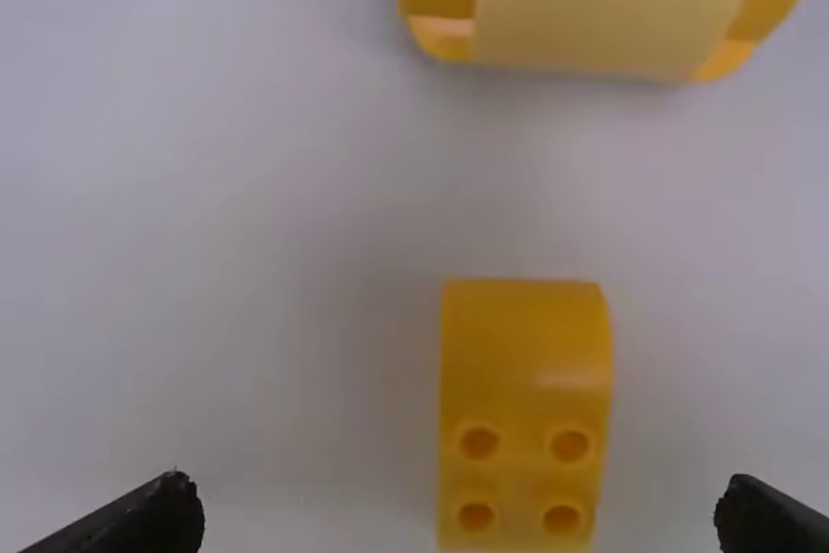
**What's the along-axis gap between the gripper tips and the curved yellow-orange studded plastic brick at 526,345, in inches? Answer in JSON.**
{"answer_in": 0.5}

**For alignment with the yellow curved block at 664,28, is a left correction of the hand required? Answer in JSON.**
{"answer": false}

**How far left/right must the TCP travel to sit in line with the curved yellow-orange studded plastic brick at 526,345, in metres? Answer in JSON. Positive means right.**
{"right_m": 0.012}

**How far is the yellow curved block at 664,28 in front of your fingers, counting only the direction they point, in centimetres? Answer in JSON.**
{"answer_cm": 0.9}

